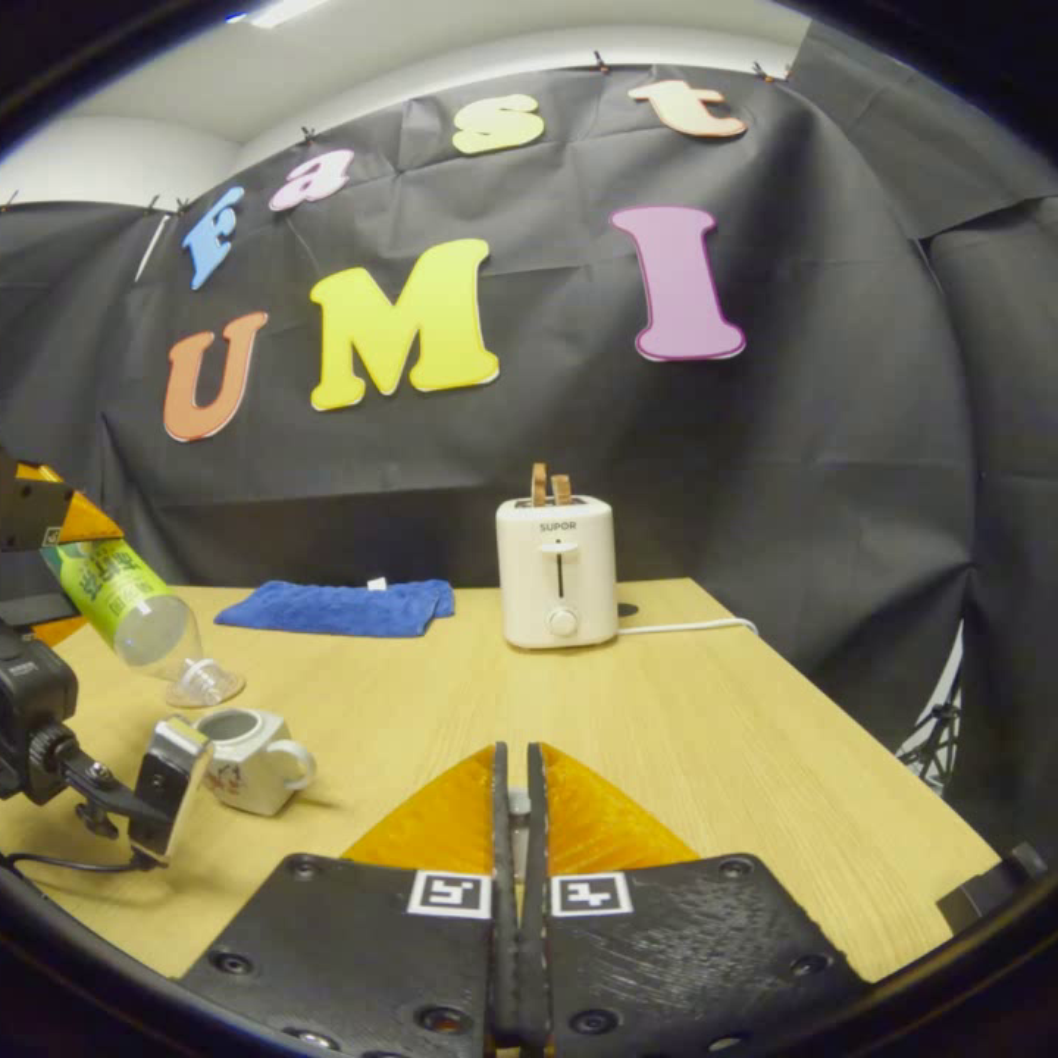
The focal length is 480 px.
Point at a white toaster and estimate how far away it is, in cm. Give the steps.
Location: (556, 570)
Edges: (500, 575), (614, 568)
Size in the image = sqrt((614 - 500)^2 + (575 - 568)^2) = 114 px
Physical size ≈ 12.2 cm
Distance = focal length * physical size / size in the image = 480 * 12.2 / 114 = 51.4 cm
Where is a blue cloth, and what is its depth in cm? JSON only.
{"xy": [335, 606], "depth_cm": 67.5}
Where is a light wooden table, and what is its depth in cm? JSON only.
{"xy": [695, 735], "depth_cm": 31.3}
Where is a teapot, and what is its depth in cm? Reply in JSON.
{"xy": [252, 757], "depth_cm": 21.4}
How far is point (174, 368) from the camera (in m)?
0.91
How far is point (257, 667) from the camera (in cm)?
48.6
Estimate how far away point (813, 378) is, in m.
0.57
